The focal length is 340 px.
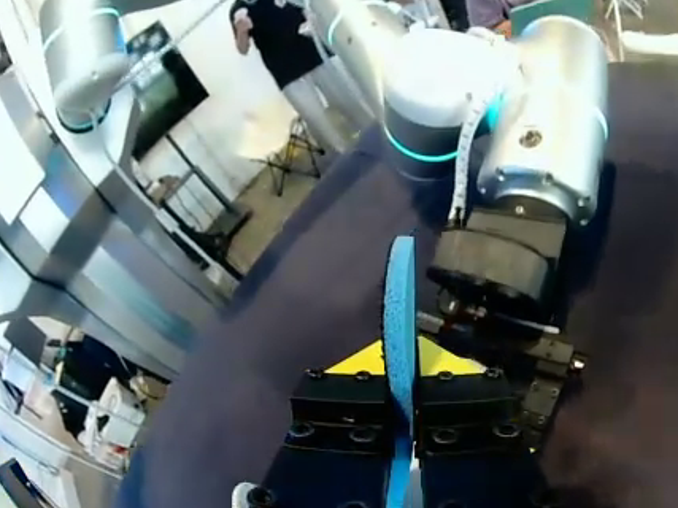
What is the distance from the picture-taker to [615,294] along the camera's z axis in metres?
0.218

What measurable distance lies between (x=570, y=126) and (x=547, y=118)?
0.062ft

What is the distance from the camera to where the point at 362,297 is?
0.389 meters

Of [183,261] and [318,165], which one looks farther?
[318,165]

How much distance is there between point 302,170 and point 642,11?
12.838 feet

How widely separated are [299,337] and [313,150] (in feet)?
8.256

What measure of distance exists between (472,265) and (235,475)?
1.172 ft

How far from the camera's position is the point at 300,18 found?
60.12 inches

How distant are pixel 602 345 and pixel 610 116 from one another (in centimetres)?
35.3

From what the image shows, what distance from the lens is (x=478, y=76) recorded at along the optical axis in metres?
0.223

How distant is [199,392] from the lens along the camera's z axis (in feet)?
1.435

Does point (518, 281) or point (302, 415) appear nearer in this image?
point (302, 415)

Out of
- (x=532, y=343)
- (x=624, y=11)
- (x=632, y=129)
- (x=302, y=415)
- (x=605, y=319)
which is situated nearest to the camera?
(x=302, y=415)

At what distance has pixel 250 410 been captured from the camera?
14.53 inches

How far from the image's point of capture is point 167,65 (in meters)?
2.105

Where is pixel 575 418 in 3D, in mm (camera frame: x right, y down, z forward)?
(168, 134, 185)

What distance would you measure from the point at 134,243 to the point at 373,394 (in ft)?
2.638

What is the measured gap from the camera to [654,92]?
29.8 centimetres

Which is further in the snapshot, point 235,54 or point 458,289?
point 235,54

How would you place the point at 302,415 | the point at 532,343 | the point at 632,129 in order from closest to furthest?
the point at 302,415 < the point at 532,343 < the point at 632,129

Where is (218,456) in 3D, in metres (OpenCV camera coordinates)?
(-0.163, 0.253, 0.346)

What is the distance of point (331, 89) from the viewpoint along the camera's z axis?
1914 millimetres

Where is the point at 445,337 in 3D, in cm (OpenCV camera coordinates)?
(7.3, 6.1, 22.5)
